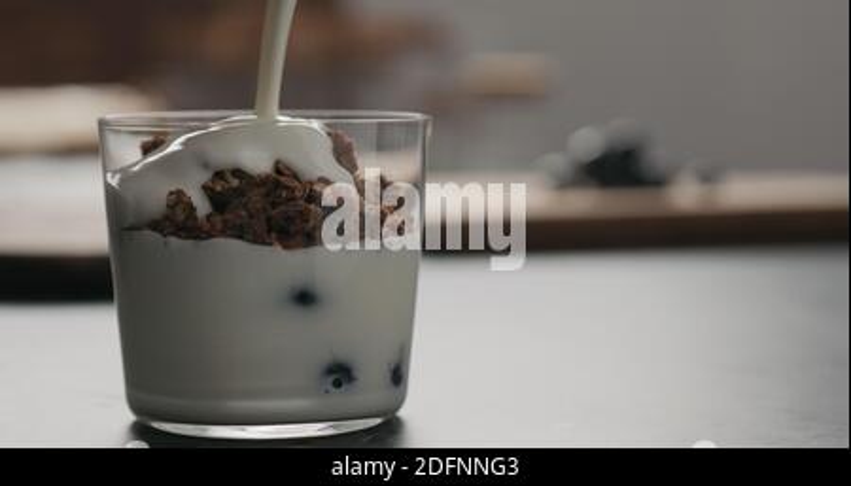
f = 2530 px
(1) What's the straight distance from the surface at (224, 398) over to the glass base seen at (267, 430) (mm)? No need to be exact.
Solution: About 14 millimeters.
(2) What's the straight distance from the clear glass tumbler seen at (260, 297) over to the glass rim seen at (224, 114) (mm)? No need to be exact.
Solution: About 55 millimeters.
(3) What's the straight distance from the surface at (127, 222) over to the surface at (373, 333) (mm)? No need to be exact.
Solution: About 70 millimeters.
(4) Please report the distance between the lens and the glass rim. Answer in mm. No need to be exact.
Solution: The camera is 666 millimeters from the glass rim.
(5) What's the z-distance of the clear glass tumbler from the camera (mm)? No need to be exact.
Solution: Looks like 640 millimeters.
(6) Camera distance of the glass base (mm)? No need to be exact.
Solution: Approximately 642 millimeters.
